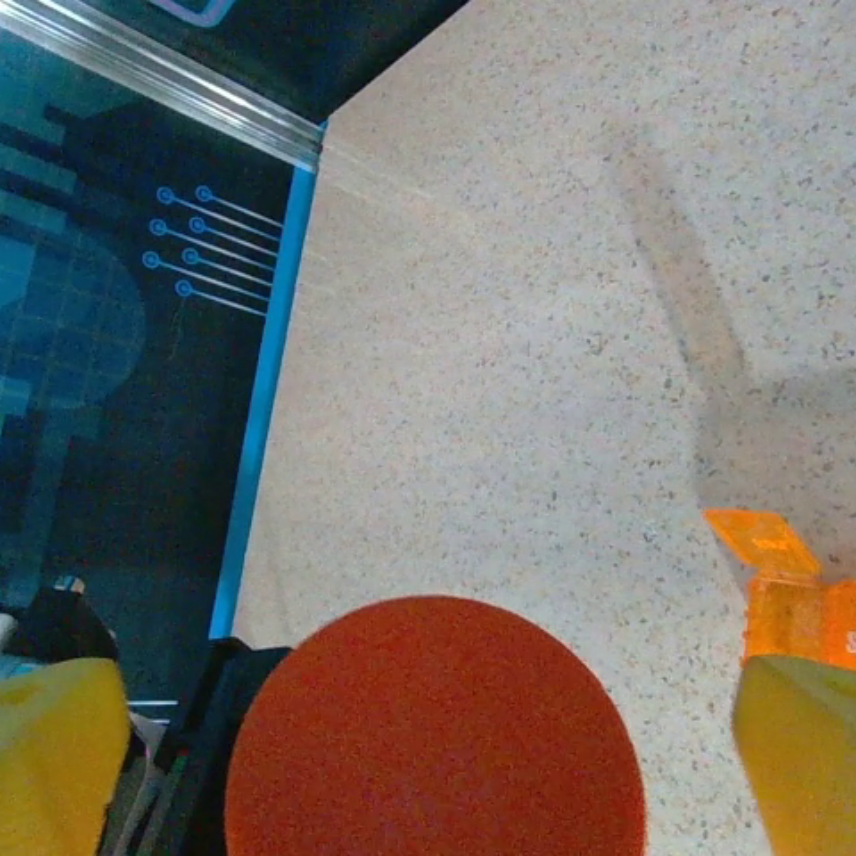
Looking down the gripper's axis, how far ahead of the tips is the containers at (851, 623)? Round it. 4in
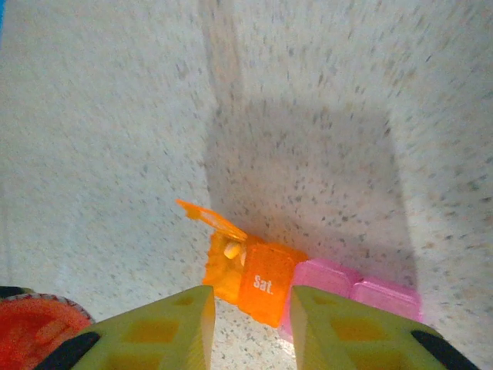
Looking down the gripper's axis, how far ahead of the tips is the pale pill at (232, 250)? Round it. 3in
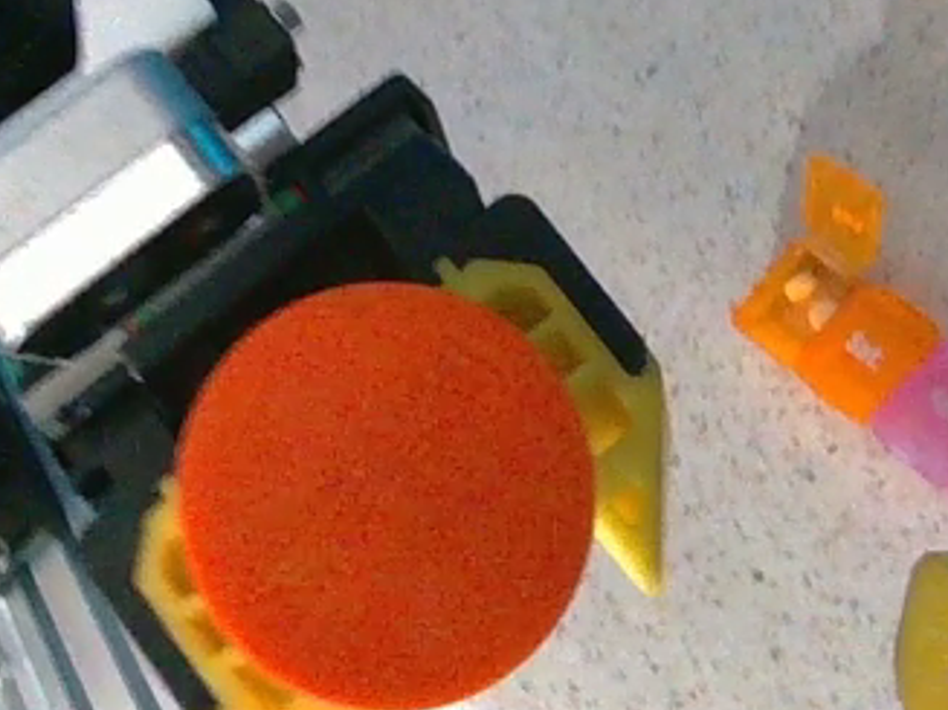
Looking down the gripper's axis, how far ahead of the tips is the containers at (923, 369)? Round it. 9in
